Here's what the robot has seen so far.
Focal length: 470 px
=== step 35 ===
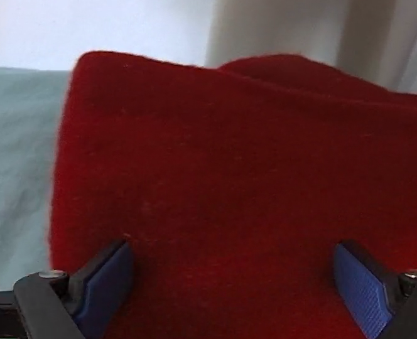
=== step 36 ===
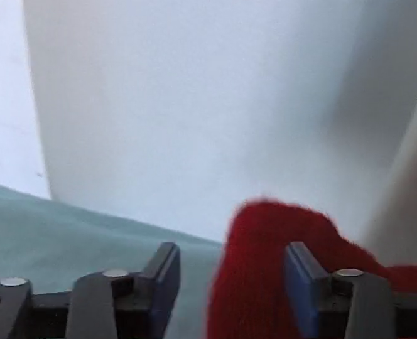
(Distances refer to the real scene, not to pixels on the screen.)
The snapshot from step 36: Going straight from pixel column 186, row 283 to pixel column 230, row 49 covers 0.126 m.
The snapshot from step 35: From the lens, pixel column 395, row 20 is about 0.306 m away.
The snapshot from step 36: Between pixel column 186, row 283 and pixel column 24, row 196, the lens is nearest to pixel column 186, row 283.
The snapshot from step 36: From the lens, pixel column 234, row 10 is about 0.230 m away.
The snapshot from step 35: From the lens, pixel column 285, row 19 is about 0.295 m away.
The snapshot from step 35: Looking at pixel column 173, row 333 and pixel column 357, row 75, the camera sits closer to pixel column 173, row 333.
